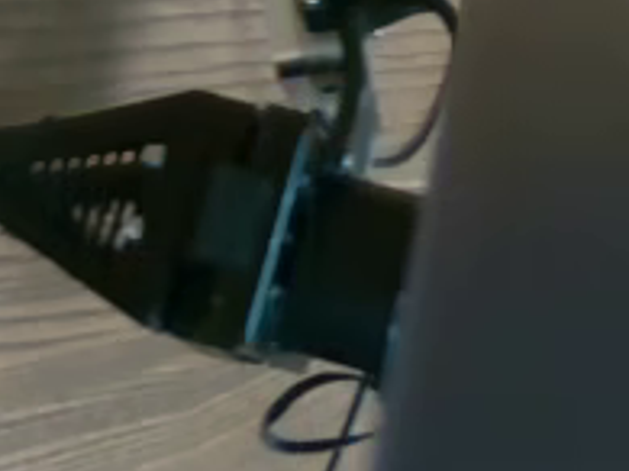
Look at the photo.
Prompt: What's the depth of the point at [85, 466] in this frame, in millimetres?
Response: Around 446 mm.

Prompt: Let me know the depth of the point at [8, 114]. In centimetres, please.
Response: The camera is 39.5 cm from the point at [8, 114].

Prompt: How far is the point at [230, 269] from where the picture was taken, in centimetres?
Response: Maybe 29.3 cm.

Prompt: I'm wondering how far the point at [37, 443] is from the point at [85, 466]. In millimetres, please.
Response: roughly 28 mm

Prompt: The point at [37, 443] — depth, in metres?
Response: Its depth is about 0.425 m.

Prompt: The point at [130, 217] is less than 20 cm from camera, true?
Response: nope

